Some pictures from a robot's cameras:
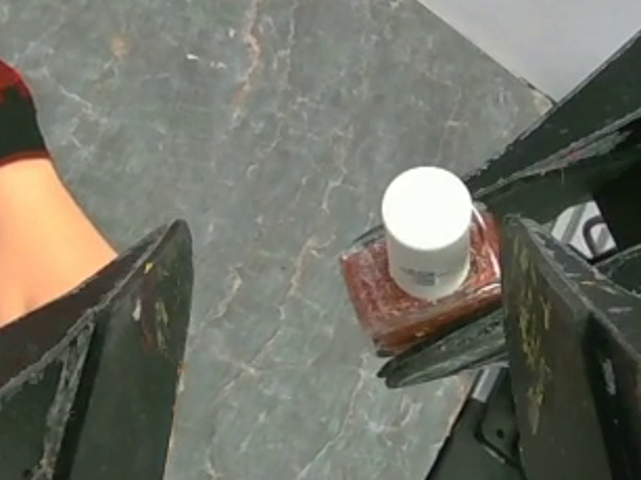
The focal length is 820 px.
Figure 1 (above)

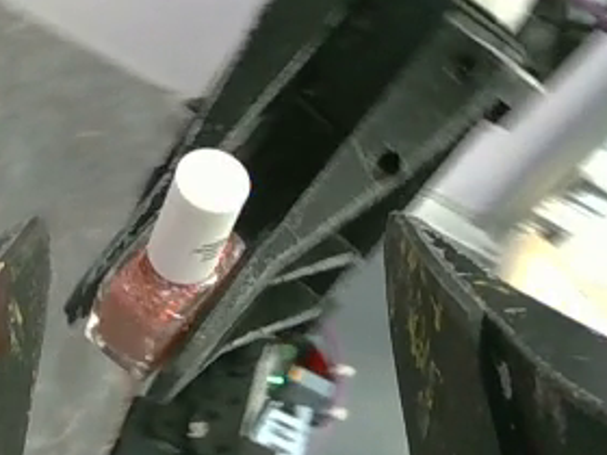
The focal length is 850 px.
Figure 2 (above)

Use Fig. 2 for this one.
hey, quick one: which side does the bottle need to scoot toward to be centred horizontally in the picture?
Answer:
right
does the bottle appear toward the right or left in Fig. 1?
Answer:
right
